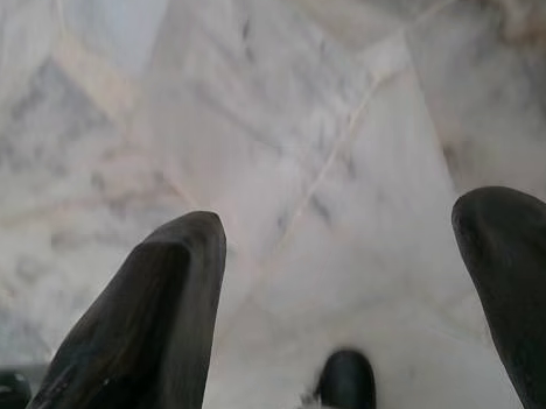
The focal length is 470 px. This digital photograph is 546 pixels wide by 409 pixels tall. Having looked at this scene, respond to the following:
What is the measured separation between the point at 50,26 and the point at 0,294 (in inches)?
17.50

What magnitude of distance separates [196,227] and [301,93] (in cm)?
61.5

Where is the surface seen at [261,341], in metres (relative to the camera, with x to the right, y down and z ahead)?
(-0.015, 0.190, 0.658)

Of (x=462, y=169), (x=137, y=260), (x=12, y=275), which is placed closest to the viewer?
(x=137, y=260)

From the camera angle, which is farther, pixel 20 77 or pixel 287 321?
pixel 20 77

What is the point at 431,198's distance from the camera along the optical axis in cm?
63.2

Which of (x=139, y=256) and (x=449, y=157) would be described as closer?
(x=139, y=256)

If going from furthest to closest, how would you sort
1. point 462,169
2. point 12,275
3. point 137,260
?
point 12,275
point 462,169
point 137,260

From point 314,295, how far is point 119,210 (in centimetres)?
31.8

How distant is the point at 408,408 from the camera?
0.622m

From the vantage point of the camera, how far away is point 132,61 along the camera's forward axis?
73.2cm

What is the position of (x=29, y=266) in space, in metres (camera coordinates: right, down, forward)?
(-0.383, 0.097, 0.745)

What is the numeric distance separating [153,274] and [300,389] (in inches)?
24.79

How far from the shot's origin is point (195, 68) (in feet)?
2.326

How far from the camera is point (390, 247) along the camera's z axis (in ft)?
2.093

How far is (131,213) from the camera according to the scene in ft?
2.332

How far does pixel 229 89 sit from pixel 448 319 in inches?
17.45

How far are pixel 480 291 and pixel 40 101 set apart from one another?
81.5cm

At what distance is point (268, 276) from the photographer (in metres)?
0.664

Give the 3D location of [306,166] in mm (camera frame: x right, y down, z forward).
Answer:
(47, -55, 667)

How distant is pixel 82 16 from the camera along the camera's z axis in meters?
0.762

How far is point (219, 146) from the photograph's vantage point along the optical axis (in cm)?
69.3

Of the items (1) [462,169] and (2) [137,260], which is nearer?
(2) [137,260]
